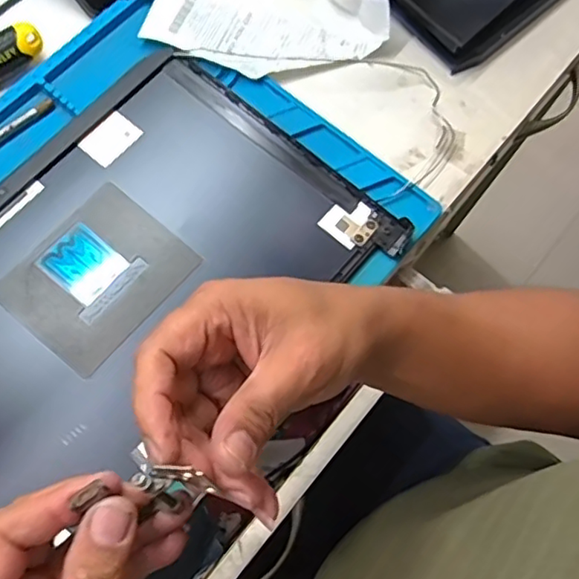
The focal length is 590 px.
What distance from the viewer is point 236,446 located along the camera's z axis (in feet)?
0.758

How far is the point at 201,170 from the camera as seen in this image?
1.514ft

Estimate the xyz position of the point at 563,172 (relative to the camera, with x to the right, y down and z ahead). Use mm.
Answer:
(606, -254, 1393)

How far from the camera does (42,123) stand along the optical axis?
1.522 ft

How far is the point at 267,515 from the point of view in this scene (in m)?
0.263

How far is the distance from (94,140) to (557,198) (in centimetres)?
119.1

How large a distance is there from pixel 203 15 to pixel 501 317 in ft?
1.141

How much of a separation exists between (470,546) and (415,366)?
0.103 metres

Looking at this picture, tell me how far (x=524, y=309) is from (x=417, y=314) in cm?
8.5

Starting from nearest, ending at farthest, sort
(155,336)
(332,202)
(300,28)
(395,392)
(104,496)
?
(104,496) → (155,336) → (395,392) → (332,202) → (300,28)

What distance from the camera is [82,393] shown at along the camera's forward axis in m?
0.388

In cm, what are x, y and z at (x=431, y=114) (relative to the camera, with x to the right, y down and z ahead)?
(11.4, -13.9, 50.6)

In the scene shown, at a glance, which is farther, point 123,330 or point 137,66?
point 137,66

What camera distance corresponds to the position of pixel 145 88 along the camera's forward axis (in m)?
0.479

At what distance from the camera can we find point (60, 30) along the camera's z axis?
504 millimetres

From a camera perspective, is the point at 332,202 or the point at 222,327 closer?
the point at 222,327

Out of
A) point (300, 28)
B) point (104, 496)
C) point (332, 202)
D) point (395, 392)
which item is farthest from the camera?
point (300, 28)

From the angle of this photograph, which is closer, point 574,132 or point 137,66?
point 137,66

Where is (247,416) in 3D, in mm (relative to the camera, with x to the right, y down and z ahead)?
(-18, 55, 245)

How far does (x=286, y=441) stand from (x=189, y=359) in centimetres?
24.2

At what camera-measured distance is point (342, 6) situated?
539 millimetres

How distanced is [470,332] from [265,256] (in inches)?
6.60

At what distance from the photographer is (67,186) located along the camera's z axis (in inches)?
17.40
